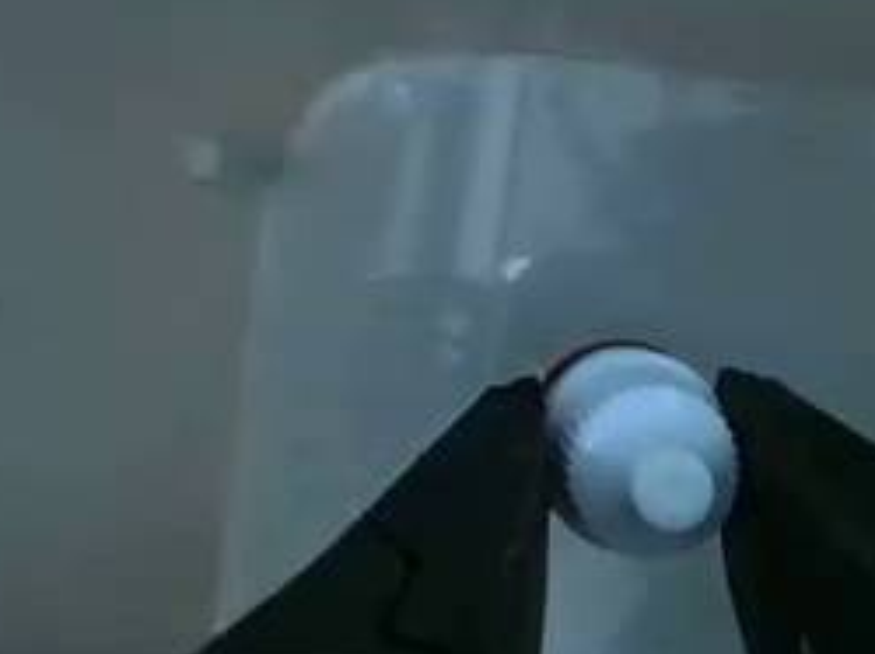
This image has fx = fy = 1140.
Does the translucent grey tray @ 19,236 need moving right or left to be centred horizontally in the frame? right
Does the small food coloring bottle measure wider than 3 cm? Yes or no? no
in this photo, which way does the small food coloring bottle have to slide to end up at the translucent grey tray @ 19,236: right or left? left
